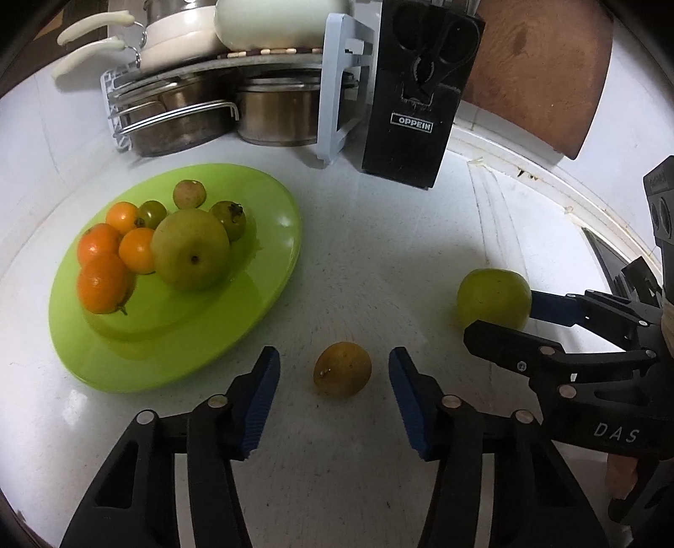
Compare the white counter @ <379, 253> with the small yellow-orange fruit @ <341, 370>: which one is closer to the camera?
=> The small yellow-orange fruit is in front.
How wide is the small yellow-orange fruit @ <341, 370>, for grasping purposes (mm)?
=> Roughly 26 mm.
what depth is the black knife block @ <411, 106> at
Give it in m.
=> The black knife block @ <411, 106> sits about 0.199 m away.
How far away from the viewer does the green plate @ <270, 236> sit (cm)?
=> 17.0 cm from the camera.
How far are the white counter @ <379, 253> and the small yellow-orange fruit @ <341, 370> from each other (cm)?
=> roughly 10.5 cm
